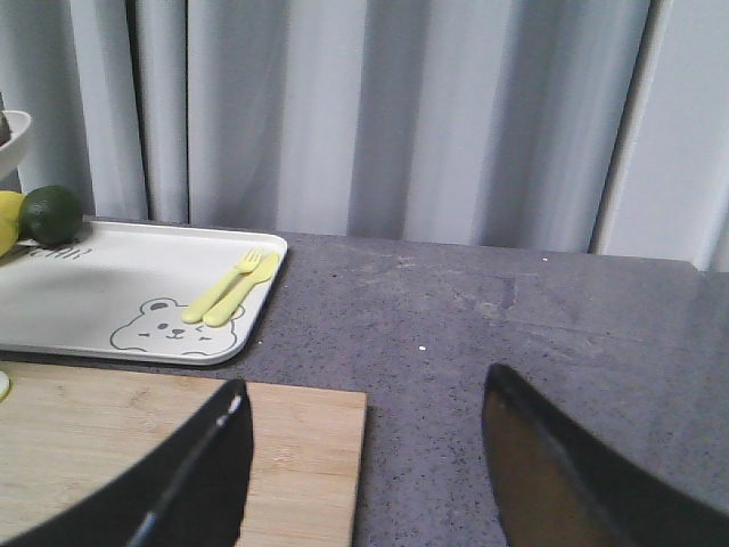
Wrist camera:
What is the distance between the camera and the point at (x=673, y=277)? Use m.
0.687m
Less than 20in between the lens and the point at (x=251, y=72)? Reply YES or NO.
NO
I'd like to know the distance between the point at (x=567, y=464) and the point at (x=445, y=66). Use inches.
25.9in
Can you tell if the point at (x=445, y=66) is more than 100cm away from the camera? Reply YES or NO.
NO
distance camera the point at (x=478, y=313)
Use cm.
59.2cm
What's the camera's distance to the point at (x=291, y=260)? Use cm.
68.6cm
